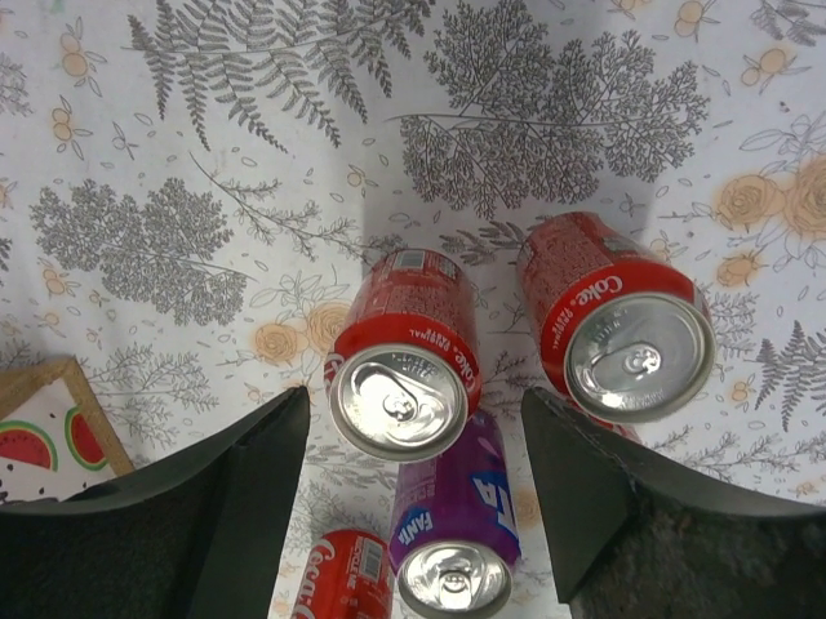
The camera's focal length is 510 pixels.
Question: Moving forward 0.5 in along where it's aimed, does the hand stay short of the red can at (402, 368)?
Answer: Yep.

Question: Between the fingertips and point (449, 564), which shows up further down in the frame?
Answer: Point (449, 564).

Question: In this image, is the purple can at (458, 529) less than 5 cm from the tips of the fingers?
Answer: Nope.

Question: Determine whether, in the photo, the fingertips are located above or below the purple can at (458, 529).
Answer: Above.

